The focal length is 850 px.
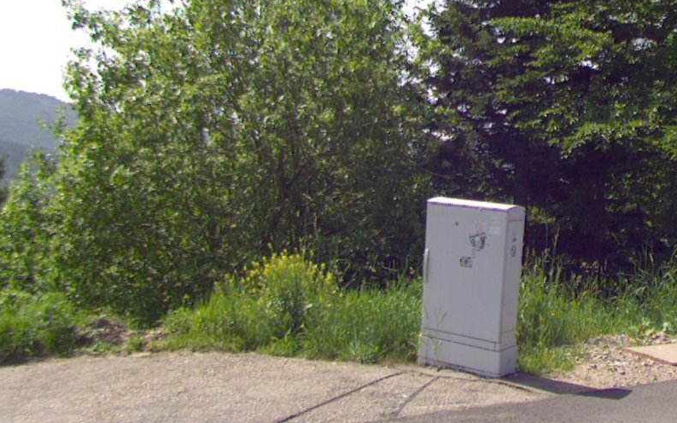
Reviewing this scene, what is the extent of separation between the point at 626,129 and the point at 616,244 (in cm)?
538

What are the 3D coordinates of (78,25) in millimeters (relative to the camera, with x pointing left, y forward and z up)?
(3911, 13803, 2774)

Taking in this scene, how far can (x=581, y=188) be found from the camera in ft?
43.8

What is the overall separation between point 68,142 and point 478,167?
597cm

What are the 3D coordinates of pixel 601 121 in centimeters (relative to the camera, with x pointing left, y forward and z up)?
(-327, 1016, 108)

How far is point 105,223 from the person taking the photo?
12.2m

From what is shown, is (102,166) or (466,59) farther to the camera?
(466,59)

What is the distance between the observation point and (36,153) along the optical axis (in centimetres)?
1279

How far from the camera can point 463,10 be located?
14.5 m

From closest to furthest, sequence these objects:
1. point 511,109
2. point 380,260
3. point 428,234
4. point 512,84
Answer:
point 428,234 < point 380,260 < point 512,84 < point 511,109

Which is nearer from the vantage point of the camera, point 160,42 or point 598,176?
point 160,42

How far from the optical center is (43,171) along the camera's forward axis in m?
12.8

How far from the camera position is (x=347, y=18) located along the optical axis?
11752 millimetres

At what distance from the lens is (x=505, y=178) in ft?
49.5

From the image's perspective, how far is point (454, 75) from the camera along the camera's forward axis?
45.9ft

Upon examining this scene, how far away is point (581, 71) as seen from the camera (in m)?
13.5

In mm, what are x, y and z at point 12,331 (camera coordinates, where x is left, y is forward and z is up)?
(2726, 7896, -977)

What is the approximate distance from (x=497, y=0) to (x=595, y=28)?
184 cm

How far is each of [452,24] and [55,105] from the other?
6.40 meters

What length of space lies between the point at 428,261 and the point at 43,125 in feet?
30.2

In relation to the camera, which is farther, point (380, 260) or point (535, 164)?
point (535, 164)

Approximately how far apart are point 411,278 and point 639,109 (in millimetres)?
4581

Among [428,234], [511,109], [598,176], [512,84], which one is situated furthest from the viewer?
[598,176]
